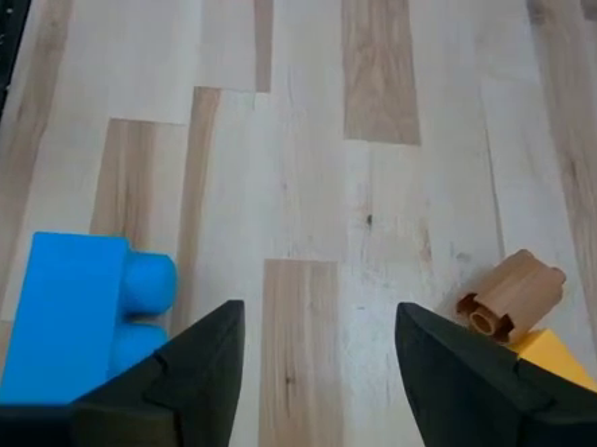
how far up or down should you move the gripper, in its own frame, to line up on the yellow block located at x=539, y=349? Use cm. Down by 5.6 cm.
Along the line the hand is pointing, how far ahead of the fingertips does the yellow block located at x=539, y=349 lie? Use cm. 6.9 cm.
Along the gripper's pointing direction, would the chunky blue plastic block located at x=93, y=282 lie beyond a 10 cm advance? No.
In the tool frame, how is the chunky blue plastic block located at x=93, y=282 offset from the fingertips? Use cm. Left by 8.7 cm / down by 2.2 cm / forward by 6.5 cm.
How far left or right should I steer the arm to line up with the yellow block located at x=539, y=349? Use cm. Right by 10.5 cm.
